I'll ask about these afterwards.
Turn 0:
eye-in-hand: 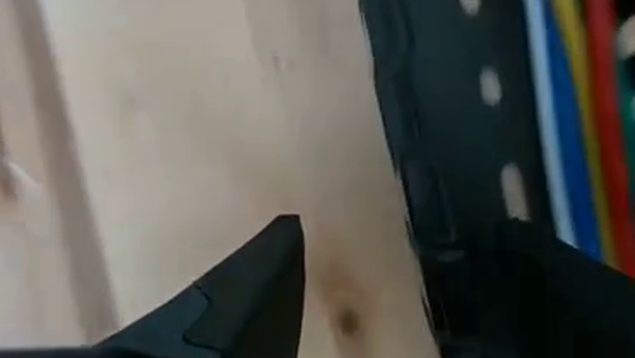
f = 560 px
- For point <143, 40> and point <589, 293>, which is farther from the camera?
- Point <143, 40>.
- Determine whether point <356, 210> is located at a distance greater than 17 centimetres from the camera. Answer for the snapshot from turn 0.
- No.
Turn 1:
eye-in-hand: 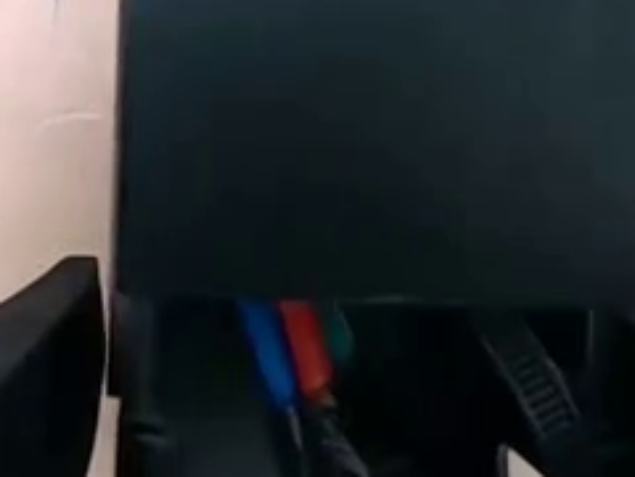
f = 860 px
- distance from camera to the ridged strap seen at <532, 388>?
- 9.1 centimetres.
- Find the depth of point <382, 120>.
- 7.5 centimetres.
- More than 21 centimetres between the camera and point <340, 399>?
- No.
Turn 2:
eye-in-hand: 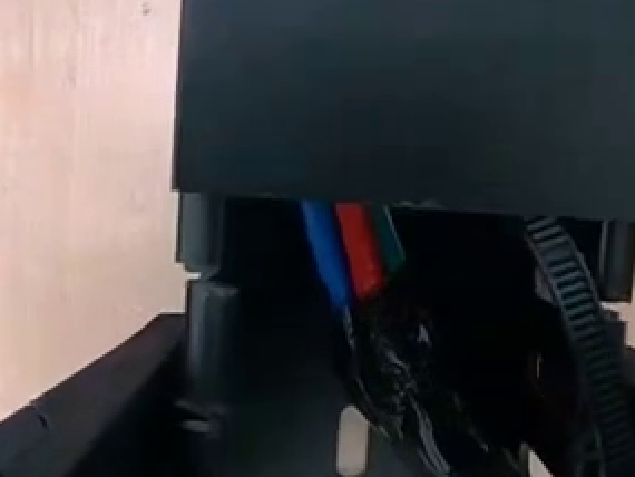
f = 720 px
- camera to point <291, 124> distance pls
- 7.7 centimetres.
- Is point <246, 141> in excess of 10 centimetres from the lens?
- No.
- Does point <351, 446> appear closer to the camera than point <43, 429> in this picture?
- No.
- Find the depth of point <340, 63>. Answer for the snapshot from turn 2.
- 7.6 centimetres.
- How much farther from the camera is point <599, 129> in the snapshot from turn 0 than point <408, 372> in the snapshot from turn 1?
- 2.1 centimetres.
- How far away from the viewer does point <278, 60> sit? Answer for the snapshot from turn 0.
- 13.1 centimetres.
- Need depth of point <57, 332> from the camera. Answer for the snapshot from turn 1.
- 8.4 centimetres.
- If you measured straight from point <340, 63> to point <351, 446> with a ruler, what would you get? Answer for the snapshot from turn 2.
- 5.6 centimetres.
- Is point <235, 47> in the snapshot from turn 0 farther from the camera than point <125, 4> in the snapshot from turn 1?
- Yes.
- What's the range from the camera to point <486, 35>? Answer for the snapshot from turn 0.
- 12.0 centimetres.
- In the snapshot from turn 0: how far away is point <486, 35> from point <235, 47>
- 5.8 centimetres.
